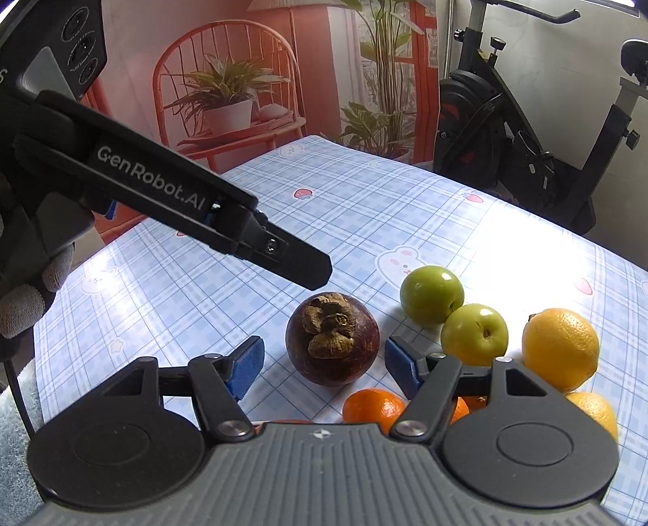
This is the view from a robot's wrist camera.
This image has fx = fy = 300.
- the spot at (524, 213) depth from viewpoint: 0.314 m.
- depth at the spot at (356, 236): 0.309 m.
- estimated 3D distance, the spot at (137, 229) to the spot at (460, 232): 0.429 m.
